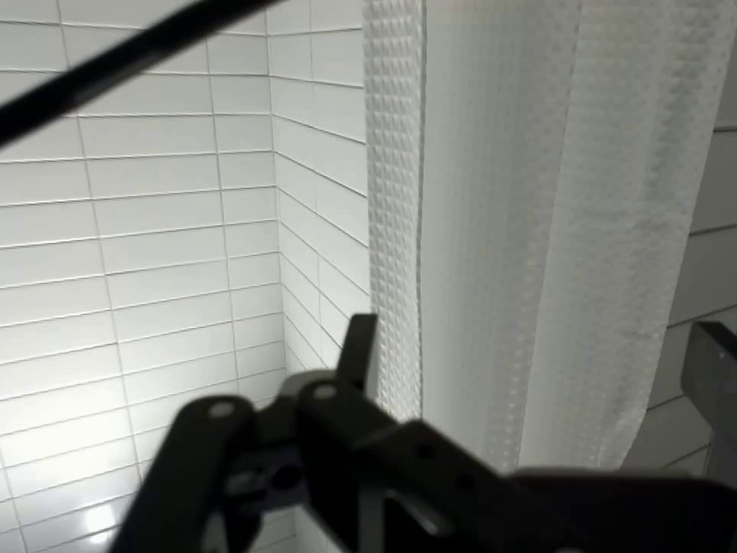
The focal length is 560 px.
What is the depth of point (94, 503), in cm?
123.7
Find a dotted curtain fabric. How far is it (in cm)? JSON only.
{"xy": [567, 87], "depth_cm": 28.5}
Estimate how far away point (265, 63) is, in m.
1.128
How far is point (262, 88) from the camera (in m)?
1.140
